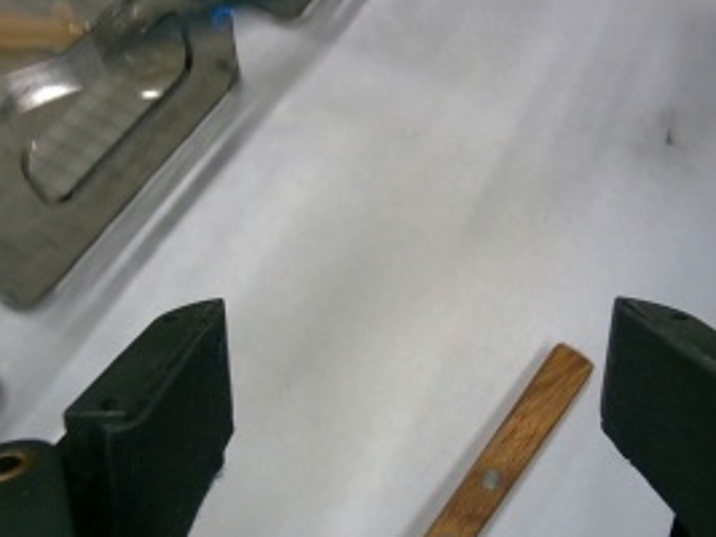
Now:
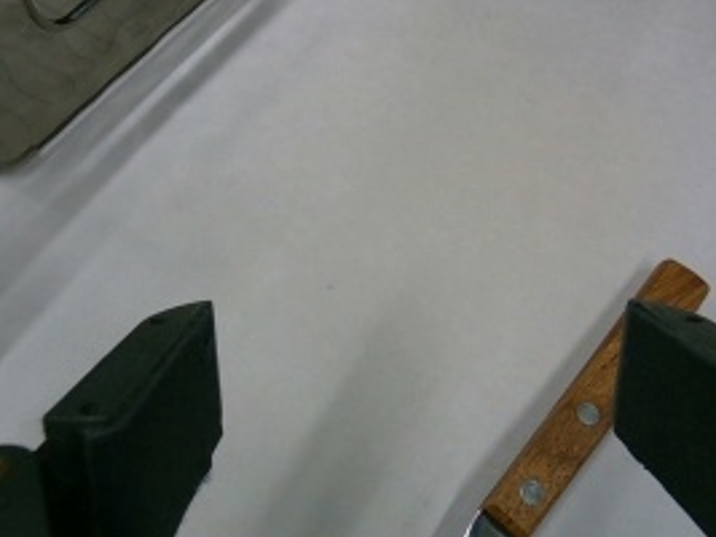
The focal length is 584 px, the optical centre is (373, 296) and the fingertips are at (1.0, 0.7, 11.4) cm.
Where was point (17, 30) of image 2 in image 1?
[32, 209]
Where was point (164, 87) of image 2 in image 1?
[150, 225]
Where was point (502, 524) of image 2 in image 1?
out of view
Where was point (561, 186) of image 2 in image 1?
[476, 283]
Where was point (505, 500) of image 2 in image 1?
out of view
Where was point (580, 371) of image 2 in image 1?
[487, 444]
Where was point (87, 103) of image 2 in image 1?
[90, 244]
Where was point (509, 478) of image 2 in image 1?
[429, 535]
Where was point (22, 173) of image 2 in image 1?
[42, 308]
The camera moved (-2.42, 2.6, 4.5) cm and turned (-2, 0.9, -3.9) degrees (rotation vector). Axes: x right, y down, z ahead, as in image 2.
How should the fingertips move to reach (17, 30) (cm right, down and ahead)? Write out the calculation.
In image 1: (32, 209)
Lens distortion: small
With the camera's turn undone = (32, 209) rotated by (2, -0.9, 3.9) degrees = (25, 163)
Disparity in y = 163 - 30 = 133 px
Pixels from centre = 163 - 296 = -133 px
Depth = (focal length * move down - pixels from centre * move ahead) / disparity = (584 * 2.6 - (-133) * 4.5) / 133 = (1518.4 - (-598.5)) / 133 = 2116.9 / 133 = 15.9 cm
Right of the camera = (x - centre x) * depth / focal length = (17 - 373) * 15.9 / 584 = -9.7 cm
Down from the camera = (y - centre y) * depth / focal length = (30 - 296) * 15.9 / 584 = -7.2 cm
Offset = (right, down, depth) - fingertips = (-9.7, -7.2, 15.9) - (1.0, 0.7, 11.4) = (-10.7, -7.9, 4.5) cm
Between the fingers? no
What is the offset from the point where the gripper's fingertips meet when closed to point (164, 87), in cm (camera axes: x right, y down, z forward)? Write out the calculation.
In image 1: (150, 225)
Lens distortion: small
With the camera's turn undone = (150, 225) rotated by (2, -0.9, 3.9) degrees = (144, 188)
Disparity in y = 188 - 87 = 101 px
Pixels from centre = 188 - 296 = -108 px
Depth = (focal length * move down - pixels from centre * move ahead) / disparity = (584 * 2.6 - (-108) * 4.5) / 101 = (1518.4 - (-486)) / 101 = 2004.4 / 101 = 19.8 cm
Right of the camera = (x - centre x) * depth / focal length = (164 - 373) * 19.8 / 584 = -7.1 cm
Down from the camera = (y - centre y) * depth / focal length = (87 - 296) * 19.8 / 584 = -7.1 cm
Offset = (right, down, depth) - fingertips = (-7.1, -7.1, 19.8) - (1.0, 0.7, 11.4) = (-8.1, -7.8, 8.4) cm
Between the fingers? no
